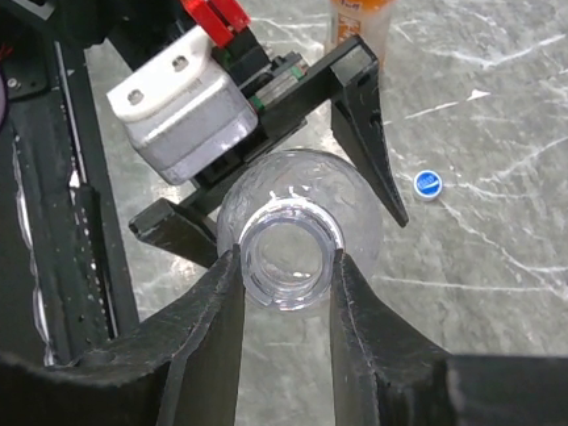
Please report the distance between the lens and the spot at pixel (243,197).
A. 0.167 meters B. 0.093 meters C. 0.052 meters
A
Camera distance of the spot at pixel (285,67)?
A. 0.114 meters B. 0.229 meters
B
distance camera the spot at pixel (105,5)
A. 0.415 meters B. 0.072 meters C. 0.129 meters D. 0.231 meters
D
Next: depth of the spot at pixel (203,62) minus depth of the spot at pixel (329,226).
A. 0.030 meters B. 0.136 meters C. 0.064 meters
A
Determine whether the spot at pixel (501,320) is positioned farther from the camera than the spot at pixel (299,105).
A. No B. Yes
B
